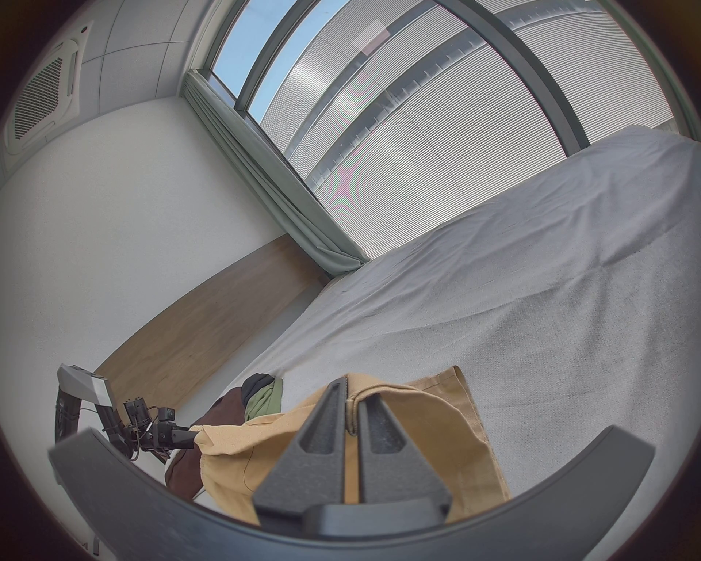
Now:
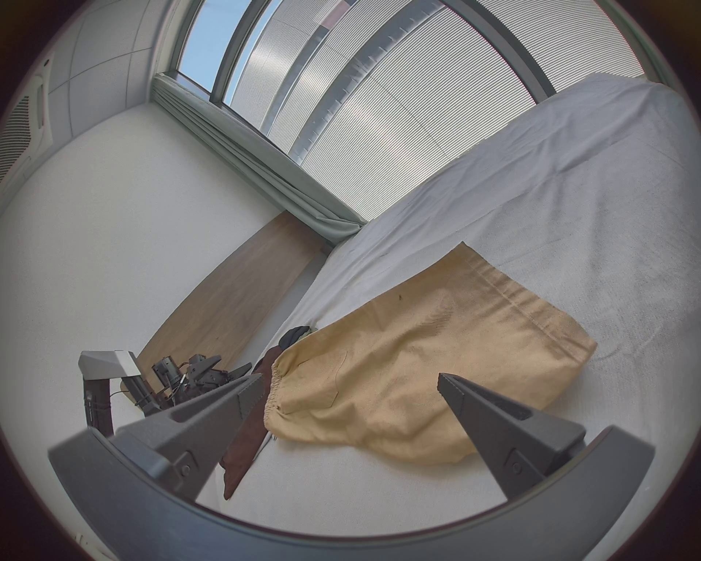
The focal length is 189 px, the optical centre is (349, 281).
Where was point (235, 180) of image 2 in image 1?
[244, 193]
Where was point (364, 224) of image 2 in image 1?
[365, 261]
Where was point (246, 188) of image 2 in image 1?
[254, 203]
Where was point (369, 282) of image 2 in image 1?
[344, 348]
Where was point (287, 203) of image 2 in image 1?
[289, 226]
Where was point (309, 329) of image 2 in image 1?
[273, 381]
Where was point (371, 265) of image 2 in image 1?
[353, 324]
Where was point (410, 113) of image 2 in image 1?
[430, 151]
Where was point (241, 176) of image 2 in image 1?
[251, 190]
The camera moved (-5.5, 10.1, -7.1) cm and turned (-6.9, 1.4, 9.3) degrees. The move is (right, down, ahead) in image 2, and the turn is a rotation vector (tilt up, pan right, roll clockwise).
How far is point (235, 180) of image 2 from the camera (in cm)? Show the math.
Match in image 1: (244, 193)
Lens distortion: too large to triangulate
Depth by eye ≈ 115.5 cm
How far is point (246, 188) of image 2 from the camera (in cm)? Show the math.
Match in image 1: (254, 203)
Lens distortion: too large to triangulate
Depth by eye ≈ 119.4 cm
